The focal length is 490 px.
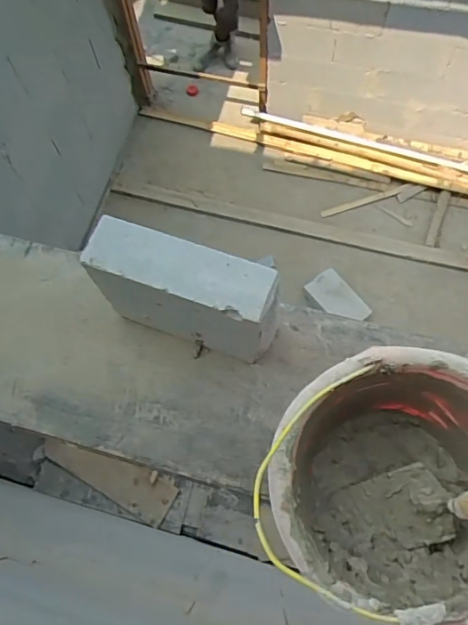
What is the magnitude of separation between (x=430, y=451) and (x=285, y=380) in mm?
224

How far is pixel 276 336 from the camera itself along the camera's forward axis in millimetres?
784

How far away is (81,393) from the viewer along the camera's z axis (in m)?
0.75

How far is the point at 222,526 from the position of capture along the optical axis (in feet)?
7.12

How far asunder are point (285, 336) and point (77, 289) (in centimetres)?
35.3

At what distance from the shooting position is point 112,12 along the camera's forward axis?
2473mm

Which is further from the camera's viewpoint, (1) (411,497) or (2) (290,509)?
(1) (411,497)

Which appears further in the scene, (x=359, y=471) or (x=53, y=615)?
(x=53, y=615)

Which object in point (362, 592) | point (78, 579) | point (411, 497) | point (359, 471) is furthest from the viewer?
point (78, 579)

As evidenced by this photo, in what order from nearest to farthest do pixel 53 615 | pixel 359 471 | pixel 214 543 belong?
pixel 359 471
pixel 53 615
pixel 214 543

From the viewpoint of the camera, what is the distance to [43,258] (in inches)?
32.81

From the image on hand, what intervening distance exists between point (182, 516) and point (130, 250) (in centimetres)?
184.8

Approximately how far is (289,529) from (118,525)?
1.75 meters

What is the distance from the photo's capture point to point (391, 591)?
51.8 cm

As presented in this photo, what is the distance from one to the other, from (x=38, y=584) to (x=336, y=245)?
236.6cm

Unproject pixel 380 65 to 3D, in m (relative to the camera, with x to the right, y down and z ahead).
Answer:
(0.763, -1.287, 2.578)

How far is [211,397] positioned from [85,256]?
0.28 m

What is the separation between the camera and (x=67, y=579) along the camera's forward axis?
96.0 centimetres

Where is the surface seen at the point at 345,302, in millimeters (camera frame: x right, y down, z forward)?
(588, -54, 2605)

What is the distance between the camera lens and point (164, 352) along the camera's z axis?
787 millimetres

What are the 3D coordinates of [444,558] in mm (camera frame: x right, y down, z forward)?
(250, 292, 587)

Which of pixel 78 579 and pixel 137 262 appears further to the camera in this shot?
pixel 78 579

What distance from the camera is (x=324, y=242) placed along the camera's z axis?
2.86m
